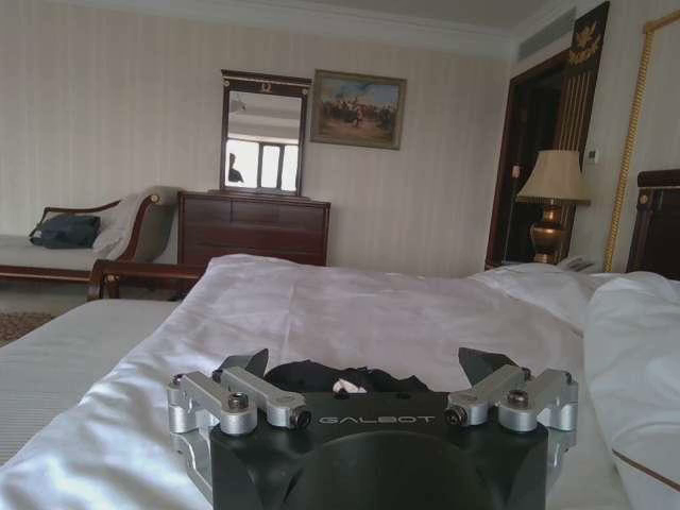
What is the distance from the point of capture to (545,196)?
252.0 centimetres

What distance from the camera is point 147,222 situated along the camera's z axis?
298.4 centimetres

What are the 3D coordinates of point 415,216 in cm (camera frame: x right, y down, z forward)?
(68.7, -41.2, 388.8)

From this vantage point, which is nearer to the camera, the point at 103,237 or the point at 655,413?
the point at 655,413

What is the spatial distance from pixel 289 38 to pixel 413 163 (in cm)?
150.8

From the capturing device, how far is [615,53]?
8.172 feet

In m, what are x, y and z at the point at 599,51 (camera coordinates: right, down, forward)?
(1.617, -1.312, 2.603)

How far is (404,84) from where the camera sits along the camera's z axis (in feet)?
12.079

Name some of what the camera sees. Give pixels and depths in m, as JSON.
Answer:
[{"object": "black cloth", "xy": [340, 376], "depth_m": 0.598}]

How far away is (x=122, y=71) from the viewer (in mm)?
3434

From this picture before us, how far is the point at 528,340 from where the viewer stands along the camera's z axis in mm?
1034

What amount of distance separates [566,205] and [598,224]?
0.222 meters

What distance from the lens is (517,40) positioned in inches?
143.66

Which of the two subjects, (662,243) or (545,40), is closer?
(662,243)

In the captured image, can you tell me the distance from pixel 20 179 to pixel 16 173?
0.052 m

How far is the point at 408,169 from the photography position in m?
3.814

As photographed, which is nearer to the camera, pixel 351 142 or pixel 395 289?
pixel 395 289

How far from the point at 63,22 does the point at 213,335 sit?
376.4 centimetres
